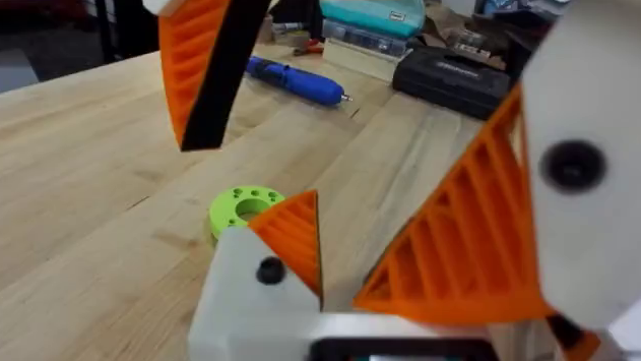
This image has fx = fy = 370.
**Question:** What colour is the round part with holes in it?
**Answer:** The round part with holes is lime green.

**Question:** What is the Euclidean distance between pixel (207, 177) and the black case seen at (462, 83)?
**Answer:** 511 mm

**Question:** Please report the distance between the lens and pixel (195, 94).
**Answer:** 169 mm

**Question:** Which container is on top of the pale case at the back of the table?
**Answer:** A teal container is on top of the pale case.

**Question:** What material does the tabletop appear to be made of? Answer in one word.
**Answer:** Wood

